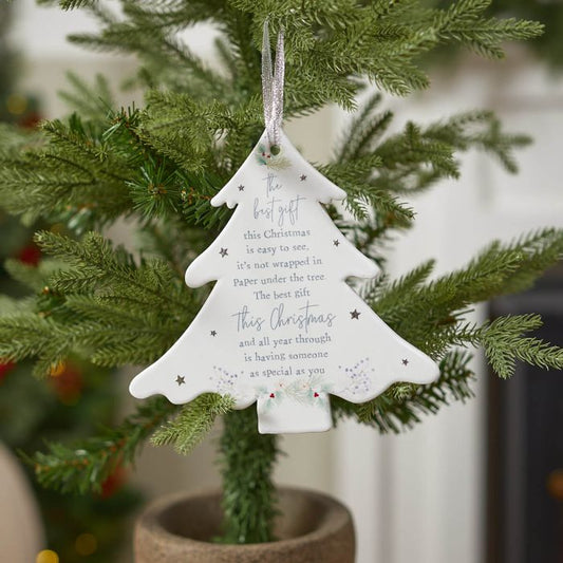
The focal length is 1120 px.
The distance from the camera to the ribbon loop is 0.39 m.
Out of the green pine branch seen at 98,451 and the white ceramic tree ornament, closest to the camera is the white ceramic tree ornament.
In reality, the white ceramic tree ornament is 0.09 m wide.
Straight-line distance, the green pine branch seen at 98,451 to the ribbon loop seen at 273,86: 0.16 m.
Tip to tip, the ribbon loop measures about 0.04 m.
